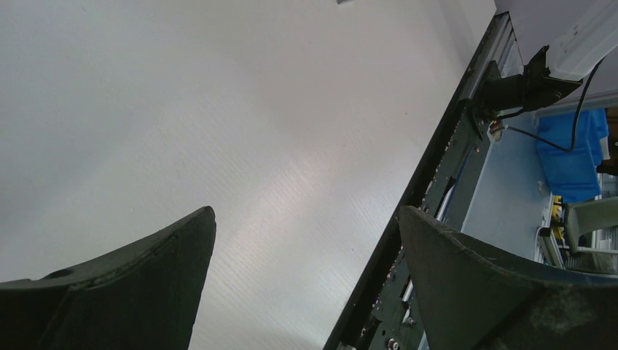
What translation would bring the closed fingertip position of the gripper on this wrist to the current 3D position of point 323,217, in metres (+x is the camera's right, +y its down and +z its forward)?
(0.014, 0.024, 0.179)

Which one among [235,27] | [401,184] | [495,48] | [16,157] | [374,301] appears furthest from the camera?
[495,48]

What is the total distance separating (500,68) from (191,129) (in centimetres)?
72.3

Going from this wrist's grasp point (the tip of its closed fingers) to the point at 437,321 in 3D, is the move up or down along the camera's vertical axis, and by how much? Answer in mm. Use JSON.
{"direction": "down", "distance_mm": 32}

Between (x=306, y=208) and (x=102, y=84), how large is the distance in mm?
195

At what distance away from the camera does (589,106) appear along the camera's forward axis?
32.29 inches

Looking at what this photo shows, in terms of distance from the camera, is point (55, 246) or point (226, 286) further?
point (226, 286)

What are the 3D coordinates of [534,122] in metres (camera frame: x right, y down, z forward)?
(0.628, -0.154, 0.877)

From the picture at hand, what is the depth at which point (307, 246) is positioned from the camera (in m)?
0.312

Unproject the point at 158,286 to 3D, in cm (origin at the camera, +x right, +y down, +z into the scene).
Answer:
(-4.6, 3.2, 9.3)

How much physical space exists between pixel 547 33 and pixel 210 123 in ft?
2.921

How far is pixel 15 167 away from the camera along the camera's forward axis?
17.6 cm

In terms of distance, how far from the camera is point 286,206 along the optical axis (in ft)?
0.979

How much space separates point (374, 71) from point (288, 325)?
31.3cm

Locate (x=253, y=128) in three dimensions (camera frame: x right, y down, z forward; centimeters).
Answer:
(-5.1, -4.4, 28.0)

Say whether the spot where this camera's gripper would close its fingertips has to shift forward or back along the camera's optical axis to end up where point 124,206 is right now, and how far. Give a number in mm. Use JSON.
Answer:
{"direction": "forward", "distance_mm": 60}

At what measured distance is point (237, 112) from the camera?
0.888 ft

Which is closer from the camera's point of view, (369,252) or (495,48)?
(369,252)

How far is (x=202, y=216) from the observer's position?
13.1 centimetres

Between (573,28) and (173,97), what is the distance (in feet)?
1.834

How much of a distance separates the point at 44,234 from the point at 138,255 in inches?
5.63

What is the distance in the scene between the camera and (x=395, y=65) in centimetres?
43.5

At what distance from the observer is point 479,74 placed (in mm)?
616

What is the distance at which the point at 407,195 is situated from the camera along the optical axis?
1.439 ft

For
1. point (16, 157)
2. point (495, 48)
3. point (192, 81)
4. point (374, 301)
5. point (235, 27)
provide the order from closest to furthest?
1. point (16, 157)
2. point (192, 81)
3. point (235, 27)
4. point (374, 301)
5. point (495, 48)

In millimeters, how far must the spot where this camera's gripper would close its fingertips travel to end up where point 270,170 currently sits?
146

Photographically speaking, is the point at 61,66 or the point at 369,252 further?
the point at 369,252
